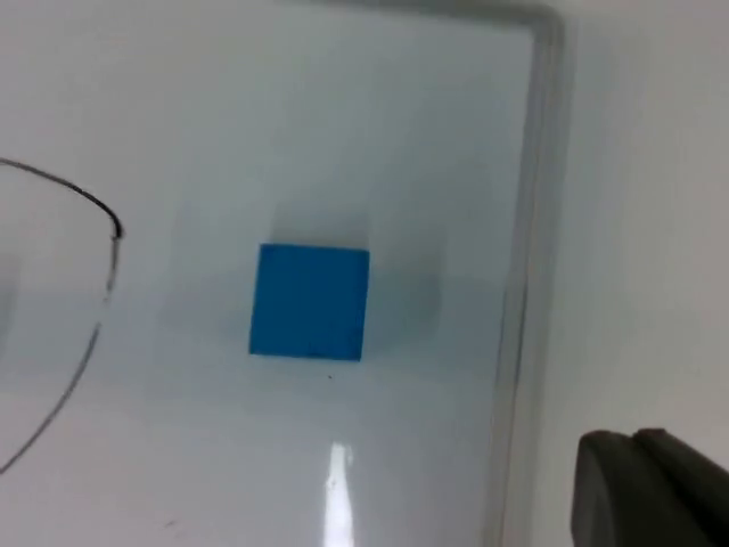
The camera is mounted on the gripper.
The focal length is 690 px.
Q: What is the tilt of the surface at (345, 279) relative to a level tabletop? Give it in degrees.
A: 0°
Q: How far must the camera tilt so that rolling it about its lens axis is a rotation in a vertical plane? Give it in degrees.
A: 78°
